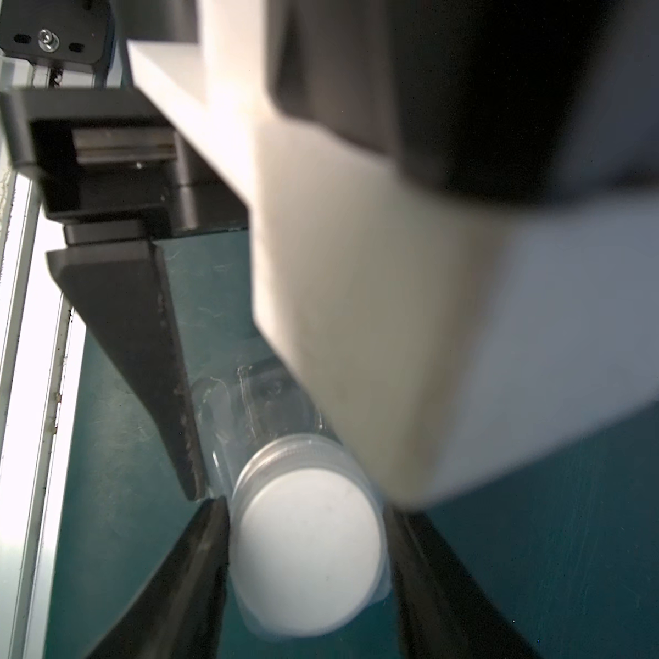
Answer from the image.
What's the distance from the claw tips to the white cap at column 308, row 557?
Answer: 0.3 in.
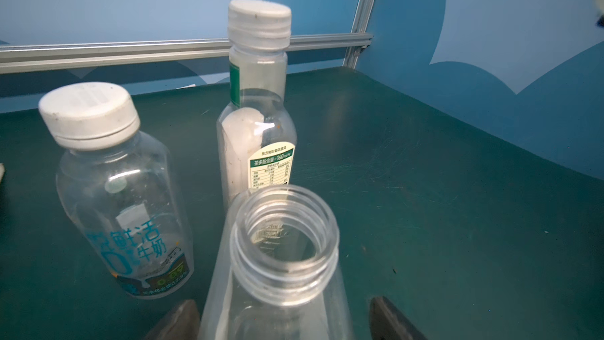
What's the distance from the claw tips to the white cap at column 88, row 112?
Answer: 4.8 in.
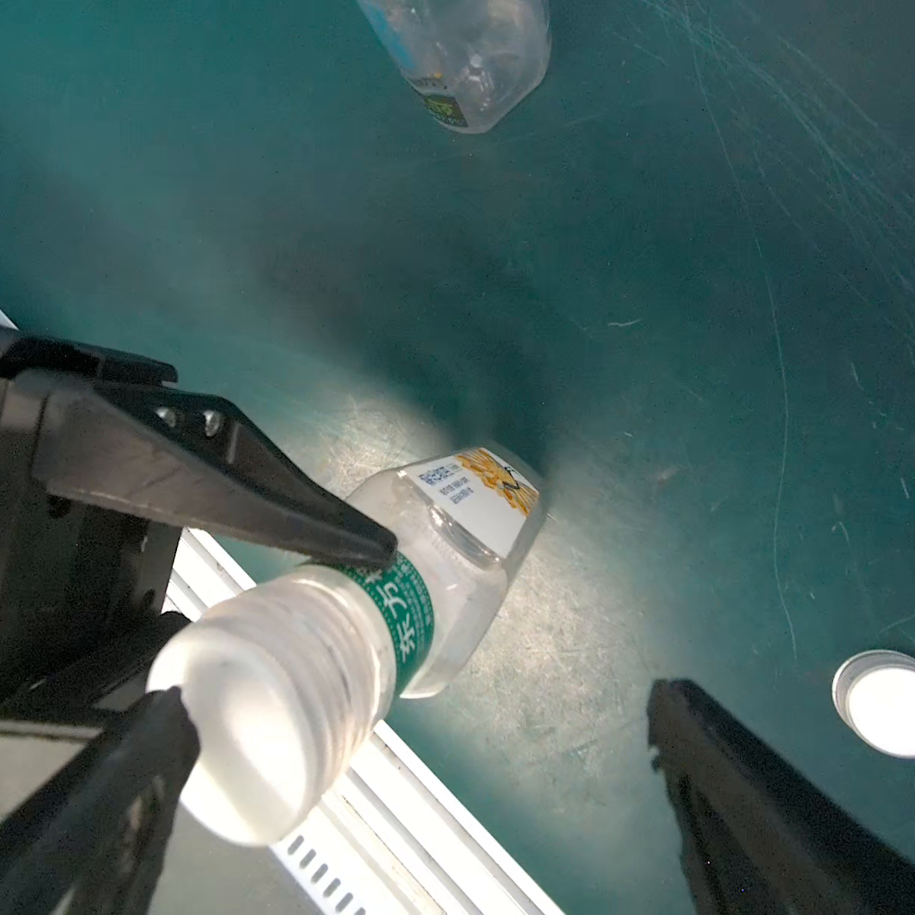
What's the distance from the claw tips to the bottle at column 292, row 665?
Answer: 1.0 in.
